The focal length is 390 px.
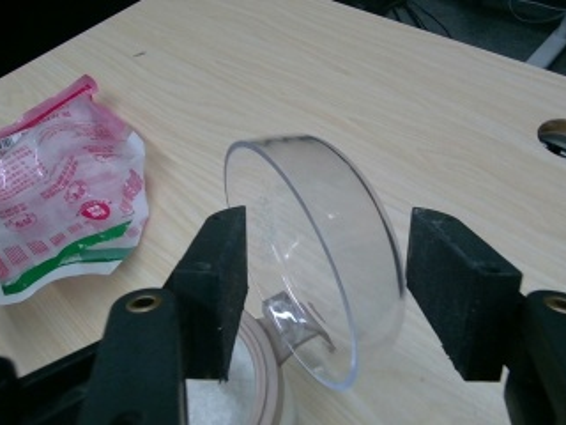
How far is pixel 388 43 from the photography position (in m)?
0.42

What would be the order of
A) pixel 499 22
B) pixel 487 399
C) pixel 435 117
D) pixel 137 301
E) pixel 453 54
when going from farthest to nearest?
pixel 499 22
pixel 453 54
pixel 435 117
pixel 487 399
pixel 137 301

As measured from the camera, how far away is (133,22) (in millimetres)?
510

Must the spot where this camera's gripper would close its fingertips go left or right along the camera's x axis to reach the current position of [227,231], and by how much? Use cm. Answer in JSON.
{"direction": "left", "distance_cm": 2.5}

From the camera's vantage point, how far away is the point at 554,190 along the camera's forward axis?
292 millimetres

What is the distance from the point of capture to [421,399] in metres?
0.22

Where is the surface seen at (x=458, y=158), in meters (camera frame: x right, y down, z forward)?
(0.149, -0.046, 0.320)

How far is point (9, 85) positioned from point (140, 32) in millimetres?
164

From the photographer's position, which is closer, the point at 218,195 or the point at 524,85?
the point at 218,195

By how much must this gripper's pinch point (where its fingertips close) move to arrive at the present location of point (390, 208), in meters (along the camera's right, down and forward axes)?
(0.072, -0.010, 0.187)

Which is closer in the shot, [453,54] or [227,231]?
[227,231]

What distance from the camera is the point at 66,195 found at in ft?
1.01

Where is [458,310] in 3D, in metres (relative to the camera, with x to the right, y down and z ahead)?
(0.035, 0.020, 0.075)

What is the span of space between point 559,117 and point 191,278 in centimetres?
38.6

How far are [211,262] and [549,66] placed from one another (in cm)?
159.0

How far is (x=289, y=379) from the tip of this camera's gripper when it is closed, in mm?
158

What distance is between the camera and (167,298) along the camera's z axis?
6.9 centimetres

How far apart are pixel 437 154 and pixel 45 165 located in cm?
32.8

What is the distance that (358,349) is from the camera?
89 millimetres

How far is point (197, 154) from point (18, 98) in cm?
24.7

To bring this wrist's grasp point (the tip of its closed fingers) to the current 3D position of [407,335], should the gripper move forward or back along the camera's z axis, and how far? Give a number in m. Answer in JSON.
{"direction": "forward", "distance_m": 0.131}

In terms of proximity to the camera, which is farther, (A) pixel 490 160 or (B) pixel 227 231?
(A) pixel 490 160

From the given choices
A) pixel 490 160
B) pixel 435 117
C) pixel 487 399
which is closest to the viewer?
pixel 487 399

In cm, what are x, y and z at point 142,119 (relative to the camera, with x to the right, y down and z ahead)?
(-14.2, -9.4, 39.4)

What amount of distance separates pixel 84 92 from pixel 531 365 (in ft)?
1.41

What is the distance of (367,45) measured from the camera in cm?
42.7

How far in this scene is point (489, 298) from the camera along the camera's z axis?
69mm
